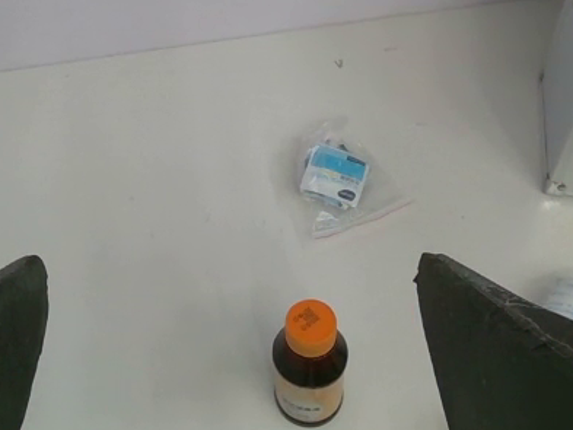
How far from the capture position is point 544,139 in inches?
22.69

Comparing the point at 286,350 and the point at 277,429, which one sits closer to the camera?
the point at 286,350

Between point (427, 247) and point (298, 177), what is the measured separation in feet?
0.41

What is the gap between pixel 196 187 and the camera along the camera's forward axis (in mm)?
544

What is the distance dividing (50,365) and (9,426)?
0.34m

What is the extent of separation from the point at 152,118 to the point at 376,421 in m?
0.35

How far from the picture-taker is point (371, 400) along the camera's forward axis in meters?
0.42

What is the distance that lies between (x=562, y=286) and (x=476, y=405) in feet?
1.19

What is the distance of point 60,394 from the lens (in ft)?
1.39

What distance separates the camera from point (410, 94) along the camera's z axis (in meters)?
0.62

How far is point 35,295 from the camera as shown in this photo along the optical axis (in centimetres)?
13.7

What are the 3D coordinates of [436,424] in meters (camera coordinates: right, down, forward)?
(0.094, 0.133, 0.409)

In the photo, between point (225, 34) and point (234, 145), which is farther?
point (225, 34)

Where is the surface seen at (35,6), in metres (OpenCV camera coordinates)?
(-0.251, -0.209, 0.606)

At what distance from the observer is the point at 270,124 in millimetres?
594

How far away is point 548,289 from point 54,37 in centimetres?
52.1

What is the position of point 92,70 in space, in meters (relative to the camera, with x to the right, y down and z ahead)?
(-0.206, -0.153, 0.651)

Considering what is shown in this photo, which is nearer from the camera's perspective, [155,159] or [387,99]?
[155,159]

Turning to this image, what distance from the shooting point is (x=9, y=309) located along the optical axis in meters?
0.12

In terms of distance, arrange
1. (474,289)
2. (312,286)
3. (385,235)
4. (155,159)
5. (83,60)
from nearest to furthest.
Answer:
(474,289) < (312,286) < (385,235) < (155,159) < (83,60)

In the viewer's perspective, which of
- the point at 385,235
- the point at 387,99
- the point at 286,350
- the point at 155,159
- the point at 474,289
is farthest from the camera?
the point at 387,99

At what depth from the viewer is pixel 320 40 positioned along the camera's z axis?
68.0cm

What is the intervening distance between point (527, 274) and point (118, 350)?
0.30 meters
